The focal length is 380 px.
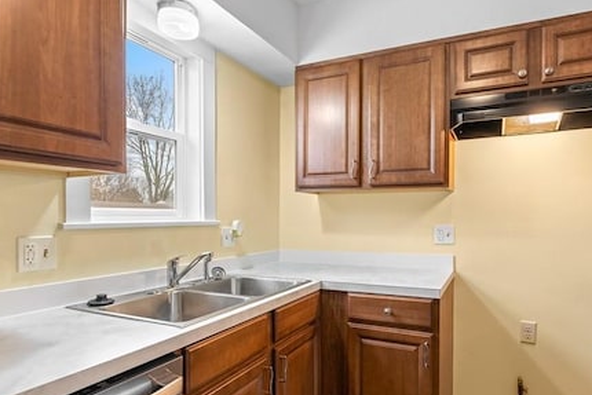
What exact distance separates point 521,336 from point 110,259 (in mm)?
2116

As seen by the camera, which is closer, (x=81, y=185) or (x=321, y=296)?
(x=81, y=185)

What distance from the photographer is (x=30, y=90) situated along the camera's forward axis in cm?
112

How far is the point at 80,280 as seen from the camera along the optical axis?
153 centimetres

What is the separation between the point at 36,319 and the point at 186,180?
1.04 m

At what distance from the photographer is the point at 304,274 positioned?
214 cm

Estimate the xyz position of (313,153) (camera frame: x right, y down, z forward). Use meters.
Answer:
(0.12, -0.26, 2.33)

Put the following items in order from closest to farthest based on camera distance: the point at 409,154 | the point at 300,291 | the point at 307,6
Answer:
1. the point at 300,291
2. the point at 409,154
3. the point at 307,6

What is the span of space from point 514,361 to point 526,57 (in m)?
1.62

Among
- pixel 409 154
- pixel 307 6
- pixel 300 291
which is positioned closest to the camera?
pixel 300 291

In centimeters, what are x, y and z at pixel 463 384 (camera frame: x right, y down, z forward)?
(100, 112, 215)

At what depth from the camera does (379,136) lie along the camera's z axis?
83.9 inches

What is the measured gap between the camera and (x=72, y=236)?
5.01 ft

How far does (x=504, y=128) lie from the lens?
195cm

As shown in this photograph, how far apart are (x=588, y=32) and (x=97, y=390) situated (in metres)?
2.30

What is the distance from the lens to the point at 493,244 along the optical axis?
209 centimetres

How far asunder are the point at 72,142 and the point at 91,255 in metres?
0.56

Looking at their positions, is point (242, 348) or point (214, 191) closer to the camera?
point (242, 348)

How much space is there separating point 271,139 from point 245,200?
53 cm

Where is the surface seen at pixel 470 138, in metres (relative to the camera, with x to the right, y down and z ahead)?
(1.00, -0.34, 2.13)

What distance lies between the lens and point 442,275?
6.52 ft

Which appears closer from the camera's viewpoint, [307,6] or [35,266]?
[35,266]

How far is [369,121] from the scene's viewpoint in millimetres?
2164
